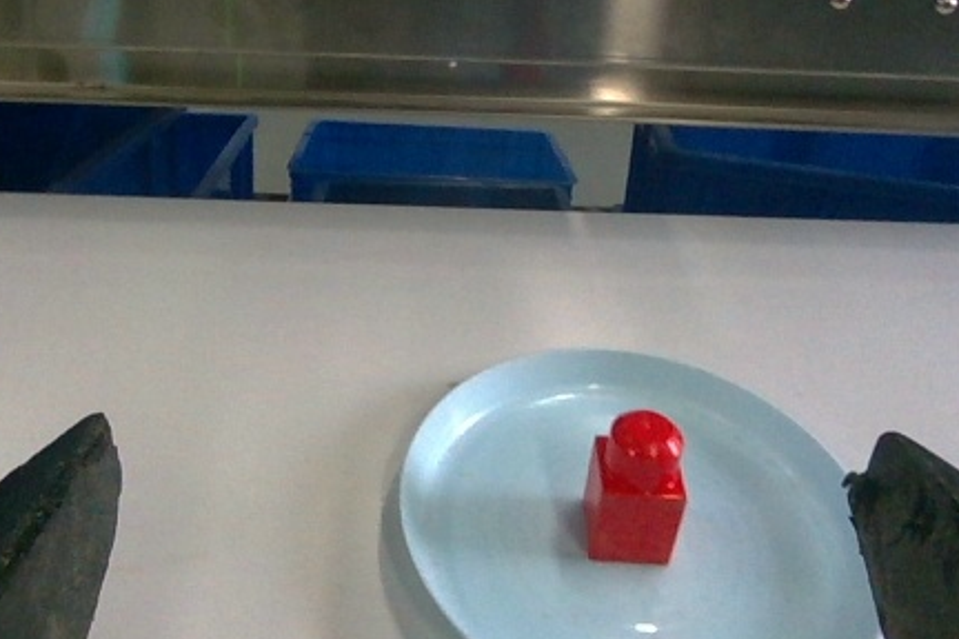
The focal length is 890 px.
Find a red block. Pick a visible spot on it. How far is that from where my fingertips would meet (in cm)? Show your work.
Where the fingertips would meet: pixel (484, 449), depth ≈ 10.1 cm
Red block: pixel (636, 489), depth ≈ 32.1 cm
Ahead = object depth − fingertip depth = 32.1 − 10.1 = 22.0 cm
Right of the fingertips ≈ 7.5 cm
Down from the fingertips ≈ 6.4 cm
Straight-line distance = √(ahead² + right² + down²) = √(22.0² + 7.5² + 6.4²) = 24.1 cm
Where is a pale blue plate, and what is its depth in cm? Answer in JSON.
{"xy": [571, 629], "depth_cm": 31.1}
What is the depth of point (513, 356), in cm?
44.7
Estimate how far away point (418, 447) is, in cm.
37.3
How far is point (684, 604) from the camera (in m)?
0.320
